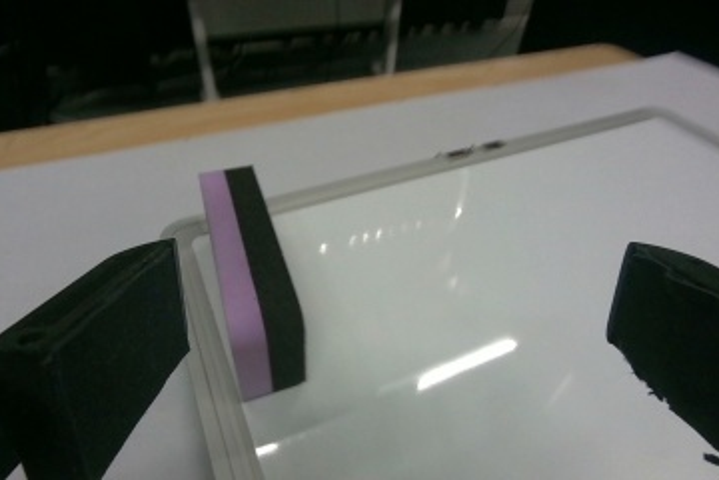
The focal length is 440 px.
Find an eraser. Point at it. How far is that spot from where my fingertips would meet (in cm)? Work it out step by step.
Where the fingertips would meet: at (392, 269), depth: about 11.4 cm
Eraser: at (254, 279), depth: about 16.8 cm
Forward = object depth - fingertip depth = 16.8 - 11.4 = 5.4 cm
Right of the fingertips: about -4.9 cm
Down from the fingertips: about 0.7 cm
Distance = sqrt(forward^2 + right^2 + down^2) = sqrt(5.4^2 + (-4.9)^2 + 0.7^2) = 7.3 cm
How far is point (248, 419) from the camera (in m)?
0.180
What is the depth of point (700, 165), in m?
0.343
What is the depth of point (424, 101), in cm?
41.5
